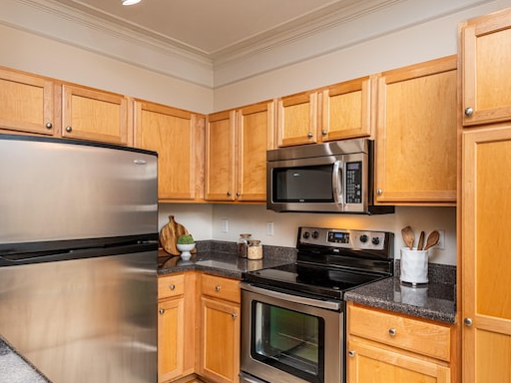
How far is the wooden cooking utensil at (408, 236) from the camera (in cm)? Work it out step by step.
Endpoints: (407, 225), (410, 249)
Physical span ≈ 14.1 cm
Span in the image = √((410 − 407)² + (249 − 225)²) = 24 px
Focal length ≈ 370 px
Distance from the camera = focal length × physical span / span in the image = 370 × 14.1 / 24 = 217.4 cm
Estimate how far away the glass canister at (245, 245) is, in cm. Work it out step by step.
Endpoints: (245, 233), (242, 258)
Physical span ≈ 20.6 cm
Span in the image = √((245 − 242)² + (258 − 233)²) = 25 px
Distance from the camera = focal length × physical span / span in the image = 370 × 20.6 / 25 = 304.9 cm
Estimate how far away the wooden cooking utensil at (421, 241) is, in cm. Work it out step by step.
Endpoints: (423, 230), (419, 250)
Physical span ≈ 11.3 cm
Span in the image = √((423 − 419)² + (250 − 230)²) = 20 px
Distance from the camera = focal length × physical span / span in the image = 370 × 11.3 / 20 = 209.1 cm
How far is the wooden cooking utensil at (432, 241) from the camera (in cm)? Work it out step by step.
Endpoints: (434, 230), (428, 250)
Physical span ≈ 11.7 cm
Span in the image = √((434 − 428)² + (250 − 230)²) = 21 px
Distance from the camera = focal length × physical span / span in the image = 370 × 11.7 / 21 = 206.1 cm
